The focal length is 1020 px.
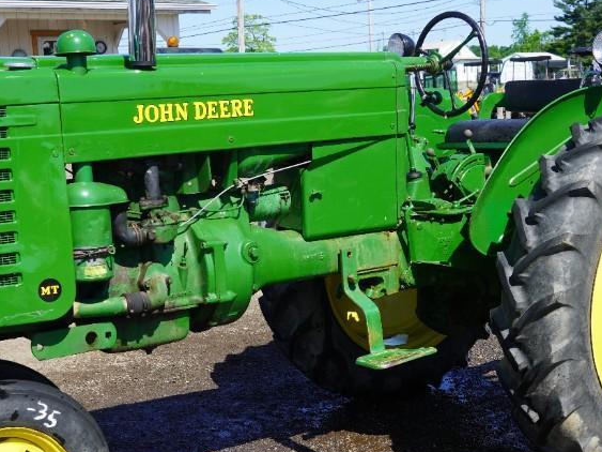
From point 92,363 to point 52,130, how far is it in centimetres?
319

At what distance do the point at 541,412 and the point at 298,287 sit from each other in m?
1.75

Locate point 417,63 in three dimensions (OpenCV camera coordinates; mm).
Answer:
(528, -734, 4627)

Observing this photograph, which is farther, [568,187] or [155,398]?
[155,398]

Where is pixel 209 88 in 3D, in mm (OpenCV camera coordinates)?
(-354, -529, 3934)

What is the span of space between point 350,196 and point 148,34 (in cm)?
117

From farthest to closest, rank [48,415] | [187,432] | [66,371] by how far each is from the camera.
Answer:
1. [66,371]
2. [187,432]
3. [48,415]

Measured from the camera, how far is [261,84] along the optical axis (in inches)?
161

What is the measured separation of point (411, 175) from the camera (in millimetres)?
4628

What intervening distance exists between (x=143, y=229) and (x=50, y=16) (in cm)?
1796

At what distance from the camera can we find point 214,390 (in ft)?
19.4

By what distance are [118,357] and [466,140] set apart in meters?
2.73

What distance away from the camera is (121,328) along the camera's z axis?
3.87 metres

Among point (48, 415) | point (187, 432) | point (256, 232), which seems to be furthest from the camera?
point (187, 432)

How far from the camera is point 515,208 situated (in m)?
3.93

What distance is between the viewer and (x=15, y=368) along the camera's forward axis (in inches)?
154

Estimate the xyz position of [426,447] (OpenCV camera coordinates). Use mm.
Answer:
(605, 1068, 4898)

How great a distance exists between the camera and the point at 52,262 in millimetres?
3577

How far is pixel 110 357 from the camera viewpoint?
6.66 meters

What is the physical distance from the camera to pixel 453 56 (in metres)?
4.81

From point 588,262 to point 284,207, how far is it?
130 centimetres

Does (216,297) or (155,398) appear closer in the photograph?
(216,297)

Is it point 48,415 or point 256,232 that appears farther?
point 256,232
